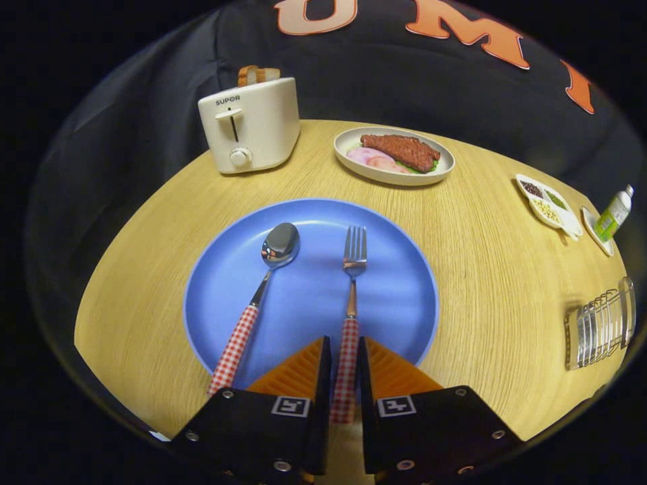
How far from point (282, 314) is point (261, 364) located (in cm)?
5.3

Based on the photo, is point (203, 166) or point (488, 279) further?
point (203, 166)

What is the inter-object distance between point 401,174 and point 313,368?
26.4 cm

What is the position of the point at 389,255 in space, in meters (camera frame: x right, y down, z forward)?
(0.062, 0.014, 0.200)

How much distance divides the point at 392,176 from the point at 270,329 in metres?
0.250

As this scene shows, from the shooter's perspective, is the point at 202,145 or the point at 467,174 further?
the point at 202,145

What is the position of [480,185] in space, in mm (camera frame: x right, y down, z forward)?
(265, -117, 298)

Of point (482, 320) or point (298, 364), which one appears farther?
point (482, 320)

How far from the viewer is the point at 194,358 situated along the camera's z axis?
0.497 feet

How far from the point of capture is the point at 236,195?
30.3 centimetres

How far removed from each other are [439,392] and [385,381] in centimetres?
2.9

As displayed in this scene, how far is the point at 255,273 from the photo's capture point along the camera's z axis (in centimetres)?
20.2

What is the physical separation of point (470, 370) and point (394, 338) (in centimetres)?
8.4

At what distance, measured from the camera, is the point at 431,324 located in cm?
13.6

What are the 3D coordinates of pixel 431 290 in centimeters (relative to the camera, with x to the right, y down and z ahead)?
(8.4, 4.3, 15.3)

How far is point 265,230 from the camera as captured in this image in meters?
0.229

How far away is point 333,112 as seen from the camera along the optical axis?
61.6 cm

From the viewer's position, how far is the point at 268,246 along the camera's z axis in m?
0.210

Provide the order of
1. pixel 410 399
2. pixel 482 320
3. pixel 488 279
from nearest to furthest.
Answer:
pixel 410 399
pixel 482 320
pixel 488 279

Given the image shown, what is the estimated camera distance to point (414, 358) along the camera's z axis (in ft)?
0.405

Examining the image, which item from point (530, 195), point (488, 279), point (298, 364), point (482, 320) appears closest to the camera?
point (298, 364)

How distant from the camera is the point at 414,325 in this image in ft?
0.498

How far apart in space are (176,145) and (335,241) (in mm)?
797
